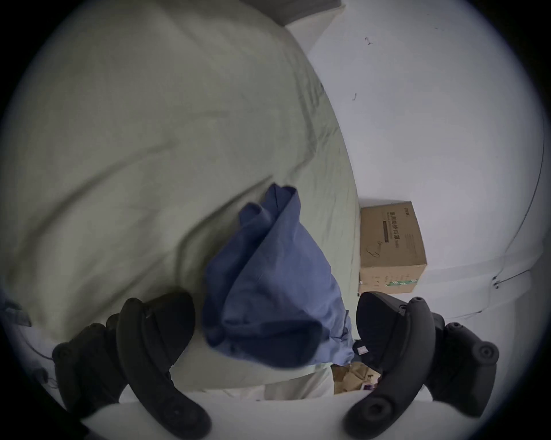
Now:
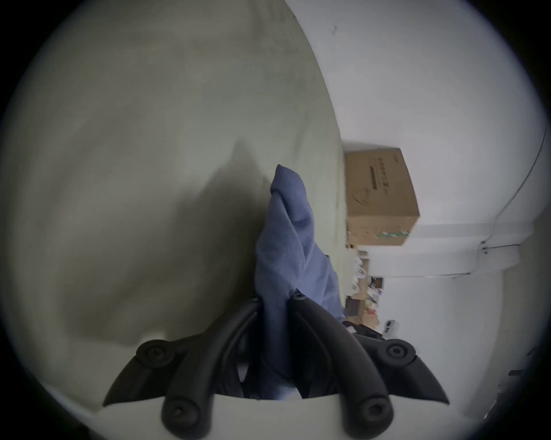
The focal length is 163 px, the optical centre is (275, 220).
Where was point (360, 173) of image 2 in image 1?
[374, 226]
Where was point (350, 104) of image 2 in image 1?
[366, 163]
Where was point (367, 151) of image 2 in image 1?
[380, 206]
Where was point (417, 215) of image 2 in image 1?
[425, 263]
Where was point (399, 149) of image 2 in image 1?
[410, 203]
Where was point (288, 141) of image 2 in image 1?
[323, 222]
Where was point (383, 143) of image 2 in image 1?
[395, 197]
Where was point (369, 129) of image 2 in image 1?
[383, 185]
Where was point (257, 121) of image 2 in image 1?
[311, 216]
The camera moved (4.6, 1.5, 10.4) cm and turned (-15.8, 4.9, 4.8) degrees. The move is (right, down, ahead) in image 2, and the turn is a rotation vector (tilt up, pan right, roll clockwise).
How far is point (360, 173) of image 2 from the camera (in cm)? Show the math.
Same point in image 1: (374, 226)
Lens distortion: too large to triangulate
Estimated depth ≈ 105.2 cm
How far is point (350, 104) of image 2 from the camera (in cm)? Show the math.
Same point in image 1: (366, 163)
Lens distortion: too large to triangulate
Estimated depth ≈ 81.2 cm
